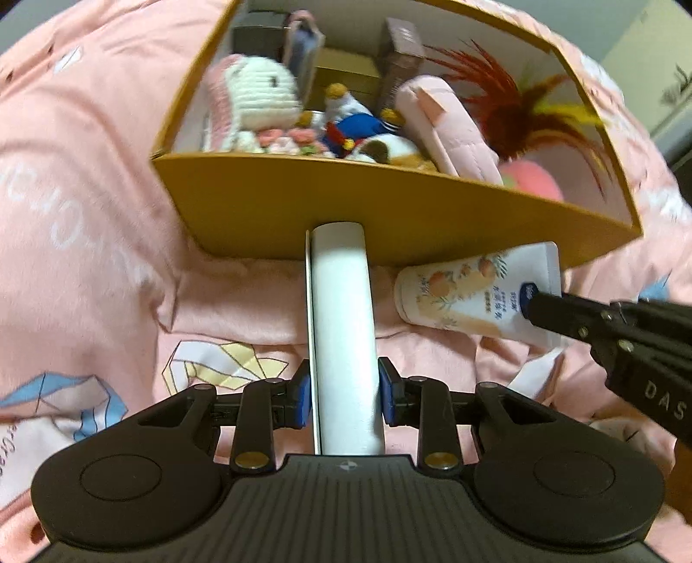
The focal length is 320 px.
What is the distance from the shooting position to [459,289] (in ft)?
0.61

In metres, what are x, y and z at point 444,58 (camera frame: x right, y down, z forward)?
(0.085, -0.203, 0.221)

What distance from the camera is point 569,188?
232mm

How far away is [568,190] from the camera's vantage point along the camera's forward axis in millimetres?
233

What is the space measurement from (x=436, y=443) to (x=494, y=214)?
0.411ft

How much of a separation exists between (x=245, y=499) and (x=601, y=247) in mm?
256

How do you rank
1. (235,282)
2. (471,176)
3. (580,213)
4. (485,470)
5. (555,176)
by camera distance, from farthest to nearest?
(555,176) > (235,282) > (471,176) > (580,213) > (485,470)

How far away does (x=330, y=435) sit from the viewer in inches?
4.79

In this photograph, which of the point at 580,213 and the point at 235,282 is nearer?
the point at 580,213

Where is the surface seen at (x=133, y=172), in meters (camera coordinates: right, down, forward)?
(-0.125, -0.069, 0.150)

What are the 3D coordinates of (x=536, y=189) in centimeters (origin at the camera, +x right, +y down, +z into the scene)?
(13.7, -7.3, 19.9)

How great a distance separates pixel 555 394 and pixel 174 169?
287 millimetres

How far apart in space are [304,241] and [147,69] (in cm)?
18.2

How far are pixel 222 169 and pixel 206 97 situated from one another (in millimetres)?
71

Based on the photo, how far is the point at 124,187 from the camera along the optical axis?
14.3cm

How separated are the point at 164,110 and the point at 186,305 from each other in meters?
0.13

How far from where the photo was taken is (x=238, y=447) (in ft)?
0.21

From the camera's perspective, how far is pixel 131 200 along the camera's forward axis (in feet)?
0.48

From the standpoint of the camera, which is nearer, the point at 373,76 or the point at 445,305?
the point at 445,305

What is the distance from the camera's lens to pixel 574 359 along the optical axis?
0.21 m

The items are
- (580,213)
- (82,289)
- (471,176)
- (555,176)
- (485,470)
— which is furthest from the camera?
(555,176)

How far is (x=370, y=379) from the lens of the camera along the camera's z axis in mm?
132

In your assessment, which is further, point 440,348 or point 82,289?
point 440,348
